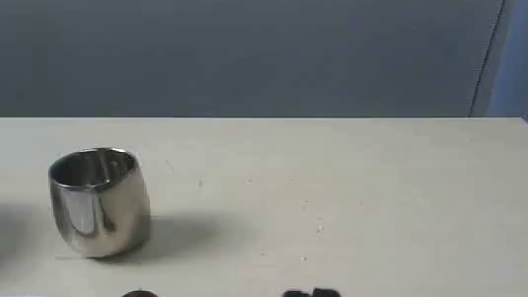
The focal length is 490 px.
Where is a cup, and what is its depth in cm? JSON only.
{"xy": [100, 197], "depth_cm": 37.4}
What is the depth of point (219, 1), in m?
0.81
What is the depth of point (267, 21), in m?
0.83
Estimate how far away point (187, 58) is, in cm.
85.0
